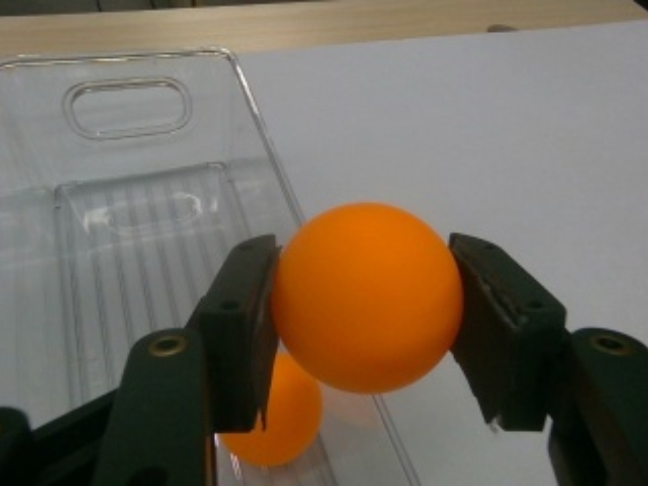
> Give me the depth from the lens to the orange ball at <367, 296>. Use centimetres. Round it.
Around 7 cm
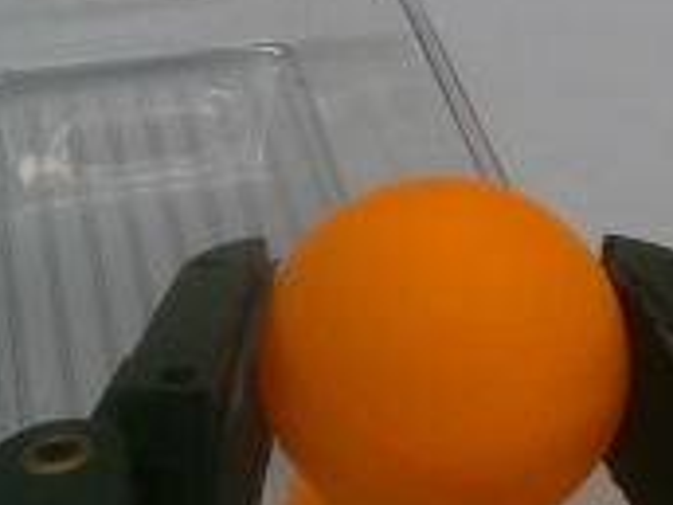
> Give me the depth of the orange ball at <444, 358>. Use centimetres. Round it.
Around 7 cm
